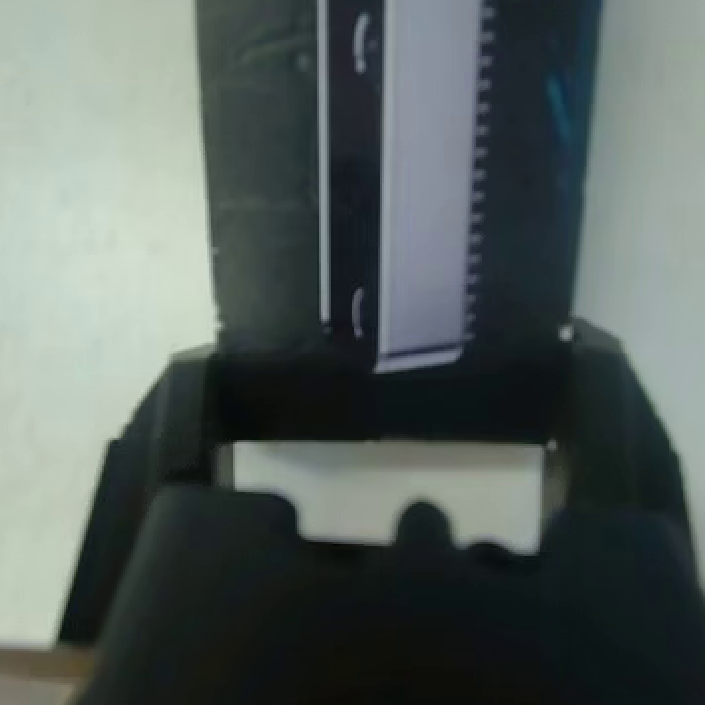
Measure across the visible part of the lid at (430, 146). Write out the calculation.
Real size ≈ 5.7 cm
Opposite edges: (206, 146), (586, 146)
Apparent size = 586 − 206 = 380 px
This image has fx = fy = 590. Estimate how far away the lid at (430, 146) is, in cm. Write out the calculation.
Distance = focal length × real size ÷ apparent size = 590 × 5.7 ÷ 380 = 8.8 cm
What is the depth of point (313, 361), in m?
0.10
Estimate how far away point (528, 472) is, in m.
0.12
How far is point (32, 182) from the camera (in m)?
0.14
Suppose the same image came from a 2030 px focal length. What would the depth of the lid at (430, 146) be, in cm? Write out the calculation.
Distance = focal length × real size ÷ apparent size = 2030 × 5.7 ÷ 380 = 30.4 cm
